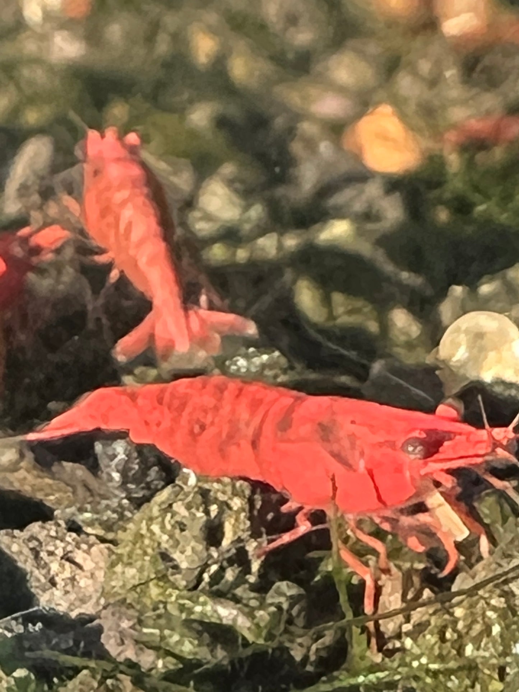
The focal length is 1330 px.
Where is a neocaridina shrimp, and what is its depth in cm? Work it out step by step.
Location: (145, 252)
Edges: (89, 131), (191, 349)
Size in pixels = √((191 - 89)² + (349 - 131)²) = 241 px
Physical size ≈ 1.4 cm
Depth = focal length × physical size / size in pixels = 1330 × 1.4 / 241 = 7.7 cm
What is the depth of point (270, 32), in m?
0.074
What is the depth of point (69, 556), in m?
0.081
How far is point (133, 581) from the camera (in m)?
0.080
